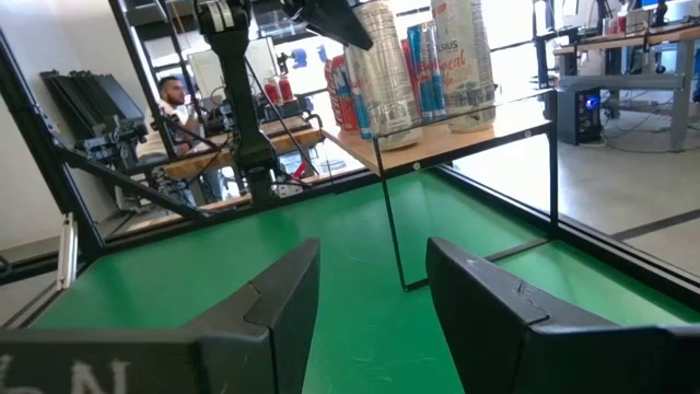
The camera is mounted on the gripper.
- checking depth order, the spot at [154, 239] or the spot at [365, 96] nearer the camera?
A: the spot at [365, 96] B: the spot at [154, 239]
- A
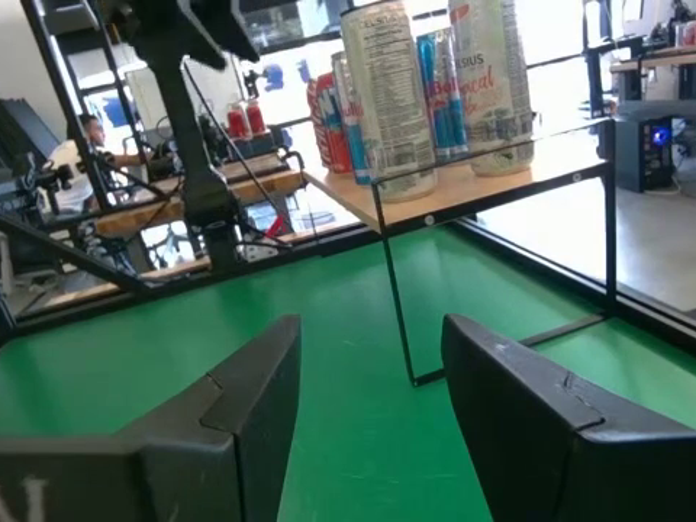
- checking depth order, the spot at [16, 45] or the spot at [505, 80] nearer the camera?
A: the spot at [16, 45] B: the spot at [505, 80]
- B
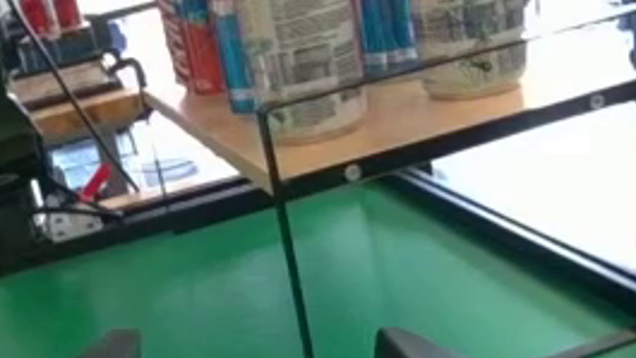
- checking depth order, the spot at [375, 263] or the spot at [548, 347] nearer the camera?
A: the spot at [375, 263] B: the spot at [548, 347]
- B
